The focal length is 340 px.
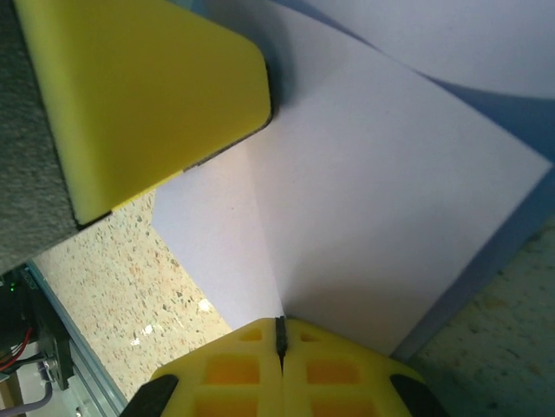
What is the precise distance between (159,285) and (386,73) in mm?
125

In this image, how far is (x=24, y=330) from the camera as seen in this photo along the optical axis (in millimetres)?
331

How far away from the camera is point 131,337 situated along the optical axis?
0.603 feet

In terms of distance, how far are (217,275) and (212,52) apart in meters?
0.074

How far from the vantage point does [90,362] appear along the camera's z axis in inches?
10.21

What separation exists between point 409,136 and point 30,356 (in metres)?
0.441

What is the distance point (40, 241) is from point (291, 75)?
5.8 centimetres

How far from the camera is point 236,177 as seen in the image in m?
0.096

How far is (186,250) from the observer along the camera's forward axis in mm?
124

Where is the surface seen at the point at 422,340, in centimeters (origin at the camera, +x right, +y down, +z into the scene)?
(2.9, 2.6, 6.8)

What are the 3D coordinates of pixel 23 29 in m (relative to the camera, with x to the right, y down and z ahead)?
(-0.030, -0.021, 0.039)

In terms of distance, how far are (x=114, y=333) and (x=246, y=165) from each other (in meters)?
0.168

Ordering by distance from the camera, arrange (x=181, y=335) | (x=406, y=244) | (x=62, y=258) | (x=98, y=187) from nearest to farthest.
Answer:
(x=98, y=187), (x=406, y=244), (x=181, y=335), (x=62, y=258)

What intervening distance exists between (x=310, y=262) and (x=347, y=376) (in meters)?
0.026

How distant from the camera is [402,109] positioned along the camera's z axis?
0.061 metres

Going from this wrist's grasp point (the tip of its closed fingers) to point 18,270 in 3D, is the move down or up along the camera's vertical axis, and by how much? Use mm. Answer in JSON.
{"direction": "down", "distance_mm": 28}

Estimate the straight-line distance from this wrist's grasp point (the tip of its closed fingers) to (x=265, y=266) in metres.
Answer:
0.020

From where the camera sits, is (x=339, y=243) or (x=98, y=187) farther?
(x=339, y=243)

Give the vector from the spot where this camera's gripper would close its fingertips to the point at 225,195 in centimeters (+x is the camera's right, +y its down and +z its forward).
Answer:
(-1.7, -4.0, 0.8)

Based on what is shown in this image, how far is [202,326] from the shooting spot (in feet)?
0.419

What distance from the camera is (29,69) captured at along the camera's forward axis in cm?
4.1

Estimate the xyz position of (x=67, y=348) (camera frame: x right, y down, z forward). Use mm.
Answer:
(-187, 121, 296)

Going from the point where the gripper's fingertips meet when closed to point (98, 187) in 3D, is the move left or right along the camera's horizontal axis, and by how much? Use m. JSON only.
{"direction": "left", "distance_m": 0.026}

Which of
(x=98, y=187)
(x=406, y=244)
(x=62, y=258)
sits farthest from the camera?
(x=62, y=258)

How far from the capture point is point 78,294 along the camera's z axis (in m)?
0.243

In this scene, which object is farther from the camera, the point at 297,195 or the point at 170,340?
the point at 170,340

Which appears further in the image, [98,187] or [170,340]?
[170,340]
